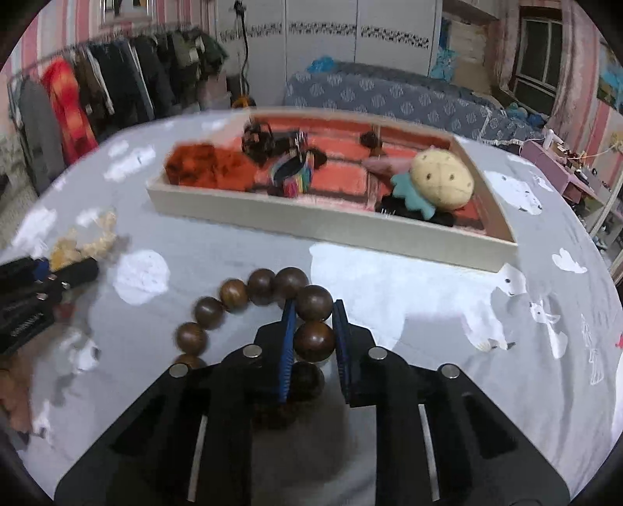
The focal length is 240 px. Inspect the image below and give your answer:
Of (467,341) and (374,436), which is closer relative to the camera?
(374,436)

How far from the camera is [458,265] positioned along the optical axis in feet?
0.532

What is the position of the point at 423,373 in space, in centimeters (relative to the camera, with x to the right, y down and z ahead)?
(3.7, 4.2, 6.5)

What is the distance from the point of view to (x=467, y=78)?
2144mm

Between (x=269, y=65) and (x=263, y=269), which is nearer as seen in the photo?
(x=263, y=269)

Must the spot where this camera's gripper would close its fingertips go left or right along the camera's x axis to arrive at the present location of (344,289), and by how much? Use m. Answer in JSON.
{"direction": "right", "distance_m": 0.020}

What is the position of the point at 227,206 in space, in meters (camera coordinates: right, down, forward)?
(-0.066, -0.032, 0.180)

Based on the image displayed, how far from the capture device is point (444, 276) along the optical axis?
158mm

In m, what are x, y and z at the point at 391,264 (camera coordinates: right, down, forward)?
(0.059, 0.012, 0.168)

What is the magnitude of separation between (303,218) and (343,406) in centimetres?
12.5

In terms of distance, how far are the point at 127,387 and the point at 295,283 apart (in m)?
0.131

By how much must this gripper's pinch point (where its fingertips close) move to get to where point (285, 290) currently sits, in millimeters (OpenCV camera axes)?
(-15, -13, 3)

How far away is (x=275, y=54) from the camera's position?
2.491m

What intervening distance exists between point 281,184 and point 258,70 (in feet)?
11.675

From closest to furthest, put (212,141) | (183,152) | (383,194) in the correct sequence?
(183,152), (383,194), (212,141)

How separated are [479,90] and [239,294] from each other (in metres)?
3.859

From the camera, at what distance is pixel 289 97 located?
1227 mm

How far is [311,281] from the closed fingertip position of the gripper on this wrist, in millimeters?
33

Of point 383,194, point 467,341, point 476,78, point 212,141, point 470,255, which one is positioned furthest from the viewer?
point 476,78

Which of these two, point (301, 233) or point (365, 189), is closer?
point (301, 233)

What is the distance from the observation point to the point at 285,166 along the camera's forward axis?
0.218m

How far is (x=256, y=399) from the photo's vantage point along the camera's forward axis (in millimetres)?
59

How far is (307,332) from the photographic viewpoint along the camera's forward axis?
11.3 centimetres

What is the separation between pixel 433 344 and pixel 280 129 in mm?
357

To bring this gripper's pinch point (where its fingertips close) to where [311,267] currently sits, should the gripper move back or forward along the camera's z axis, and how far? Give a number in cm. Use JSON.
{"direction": "forward", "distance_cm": 3.8}

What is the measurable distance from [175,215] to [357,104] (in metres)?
1.356

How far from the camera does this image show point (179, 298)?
147mm
